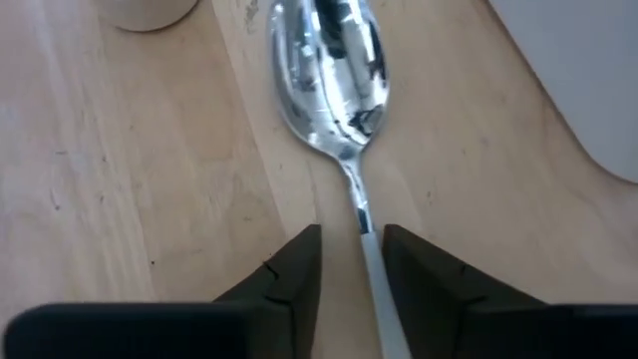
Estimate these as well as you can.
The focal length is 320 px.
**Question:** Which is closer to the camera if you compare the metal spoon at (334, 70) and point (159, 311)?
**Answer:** Point (159, 311)

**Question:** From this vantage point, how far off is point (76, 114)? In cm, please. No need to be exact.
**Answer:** 12 centimeters

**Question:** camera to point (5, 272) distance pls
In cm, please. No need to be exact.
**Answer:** 11 centimeters

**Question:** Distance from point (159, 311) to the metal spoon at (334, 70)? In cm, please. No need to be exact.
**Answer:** 9 centimeters

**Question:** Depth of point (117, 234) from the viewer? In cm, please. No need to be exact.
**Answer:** 11 centimeters

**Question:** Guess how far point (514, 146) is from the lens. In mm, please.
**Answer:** 116 millimeters

